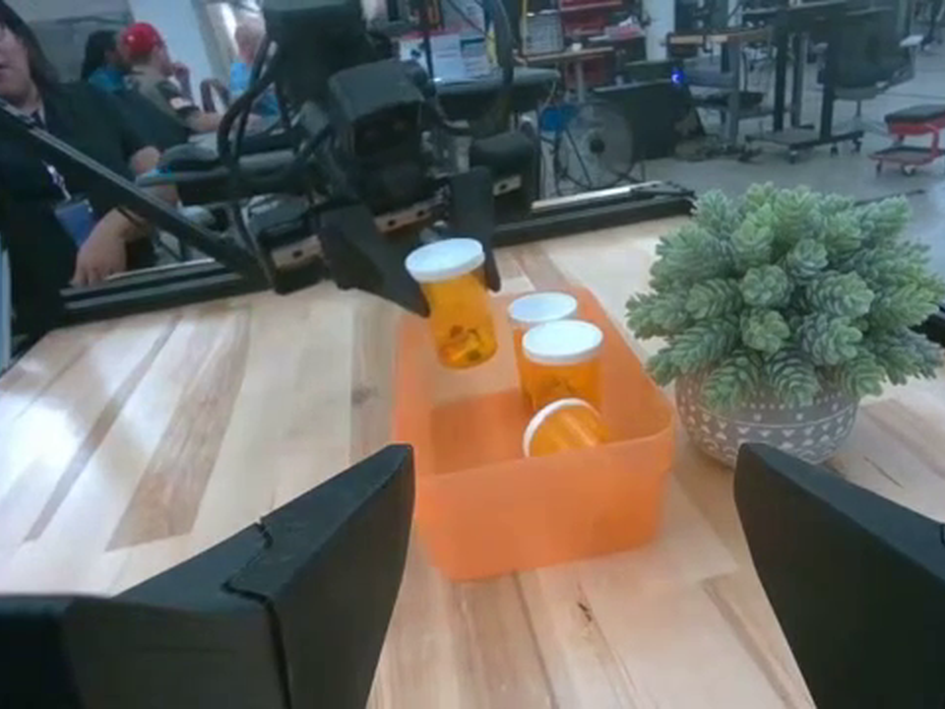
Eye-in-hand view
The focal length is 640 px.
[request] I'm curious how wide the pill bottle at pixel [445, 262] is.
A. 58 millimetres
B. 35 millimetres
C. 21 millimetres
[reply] B
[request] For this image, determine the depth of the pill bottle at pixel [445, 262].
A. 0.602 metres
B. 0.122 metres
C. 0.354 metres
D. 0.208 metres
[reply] C
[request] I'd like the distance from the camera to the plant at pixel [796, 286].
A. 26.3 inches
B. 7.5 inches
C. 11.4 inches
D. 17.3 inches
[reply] C
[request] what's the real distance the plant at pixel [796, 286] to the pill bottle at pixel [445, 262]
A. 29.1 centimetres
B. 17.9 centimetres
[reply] B
